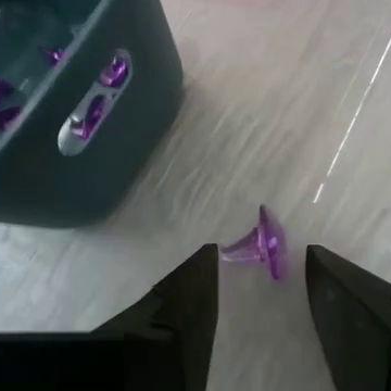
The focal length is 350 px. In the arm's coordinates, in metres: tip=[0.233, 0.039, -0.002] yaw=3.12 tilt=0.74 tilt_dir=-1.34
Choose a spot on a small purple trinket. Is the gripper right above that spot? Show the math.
Small purple trinket: at (260, 245)
Going straight down, the gripper lands at: (266, 263)
Error right in the picture: about -0.002 m
Error up in the picture: about 0.006 m
Picture right, in the arm's axes = (cos(yaw), sin(yaw)) = (cos(3.12), sin(3.12)) = (-1.000, 0.022)
Picture up, in the arm's axes = (-sin(yaw), cos(yaw)) = (-0.022, -1.000)
Move = error right * picture right + error up * picture up = -0.002 * (-1.000, 0.022) + 0.006 * (-0.022, -1.000) = (0.002, -0.006) m
Target = tip + move = (0.233, 0.039) + (0.002, -0.006) = (0.235, 0.033) m
Distance to move = sqrt(0.002^2 + (-0.006)^2) = 0.006 m
Lined up (within 0.02 m)? 0.006 < 0.02, so yes
